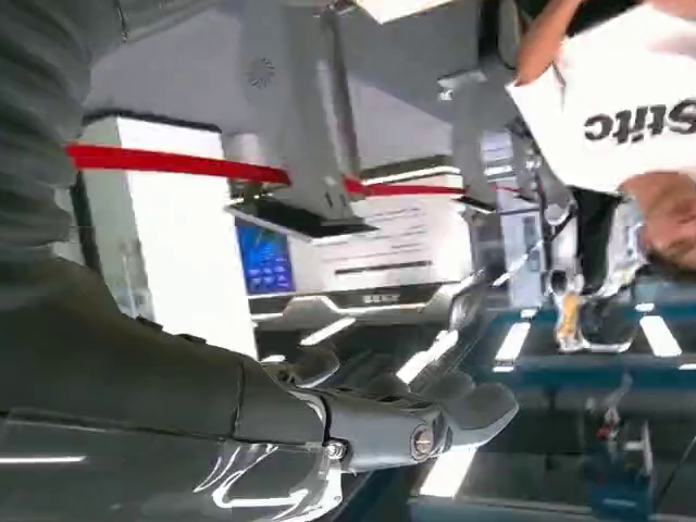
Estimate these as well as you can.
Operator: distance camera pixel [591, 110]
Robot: 1.05m
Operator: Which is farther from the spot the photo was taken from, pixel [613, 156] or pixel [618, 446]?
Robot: pixel [618, 446]
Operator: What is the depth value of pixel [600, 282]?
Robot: 1.86m
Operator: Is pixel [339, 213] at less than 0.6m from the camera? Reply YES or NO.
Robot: NO
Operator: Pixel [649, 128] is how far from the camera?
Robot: 1.03m
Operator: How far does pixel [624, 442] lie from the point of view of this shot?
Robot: 1.87m
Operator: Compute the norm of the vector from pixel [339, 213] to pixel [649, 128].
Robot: 0.86m
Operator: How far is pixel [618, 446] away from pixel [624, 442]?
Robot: 0.03m
